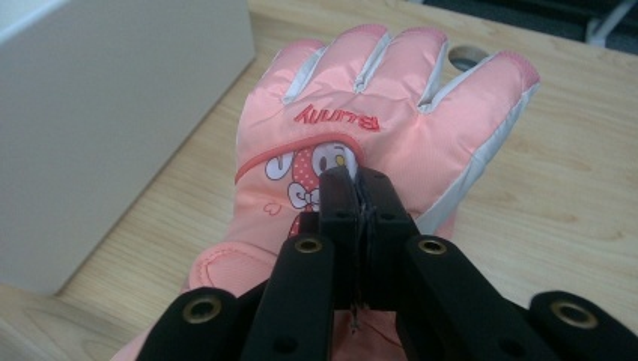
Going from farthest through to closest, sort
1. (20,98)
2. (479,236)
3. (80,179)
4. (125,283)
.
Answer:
(479,236) > (125,283) > (80,179) > (20,98)

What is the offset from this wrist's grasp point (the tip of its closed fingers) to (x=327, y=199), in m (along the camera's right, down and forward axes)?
(-0.006, -0.001, -0.024)

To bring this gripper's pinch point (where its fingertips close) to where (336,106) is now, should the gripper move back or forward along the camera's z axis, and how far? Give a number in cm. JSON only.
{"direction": "forward", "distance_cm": 2.8}

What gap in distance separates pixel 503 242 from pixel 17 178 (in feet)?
1.034

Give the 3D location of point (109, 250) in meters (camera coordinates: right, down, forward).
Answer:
(-0.155, 0.052, 0.241)

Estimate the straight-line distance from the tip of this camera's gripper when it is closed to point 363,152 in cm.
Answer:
2.2

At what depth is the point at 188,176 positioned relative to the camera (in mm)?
276

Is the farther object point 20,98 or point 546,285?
point 546,285

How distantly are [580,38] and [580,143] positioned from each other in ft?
4.958

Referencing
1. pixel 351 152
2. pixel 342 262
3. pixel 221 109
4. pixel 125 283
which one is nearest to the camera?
pixel 342 262

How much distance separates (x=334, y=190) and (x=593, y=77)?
1.336 ft

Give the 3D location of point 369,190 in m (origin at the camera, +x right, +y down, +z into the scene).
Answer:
(0.014, 0.003, 0.092)

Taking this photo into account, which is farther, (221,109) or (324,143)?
(221,109)

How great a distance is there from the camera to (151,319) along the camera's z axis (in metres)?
0.217

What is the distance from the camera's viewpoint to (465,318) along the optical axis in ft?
0.171

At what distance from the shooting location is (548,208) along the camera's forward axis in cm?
26.6

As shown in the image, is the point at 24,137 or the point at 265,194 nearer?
the point at 265,194

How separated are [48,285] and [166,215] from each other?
8.3 centimetres

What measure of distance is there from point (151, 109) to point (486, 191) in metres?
0.274

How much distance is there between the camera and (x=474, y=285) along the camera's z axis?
6.0 cm

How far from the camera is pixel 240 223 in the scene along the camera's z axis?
13.1cm

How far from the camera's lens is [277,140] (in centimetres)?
14.1

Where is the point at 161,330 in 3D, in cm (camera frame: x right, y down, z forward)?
(-2.5, 2.4, 5.3)

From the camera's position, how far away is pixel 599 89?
342 millimetres

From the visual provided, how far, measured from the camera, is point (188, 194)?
0.267 meters

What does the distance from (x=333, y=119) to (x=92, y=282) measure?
0.214 meters

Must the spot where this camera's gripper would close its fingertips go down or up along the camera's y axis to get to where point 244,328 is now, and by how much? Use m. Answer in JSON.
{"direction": "down", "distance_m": 0.021}
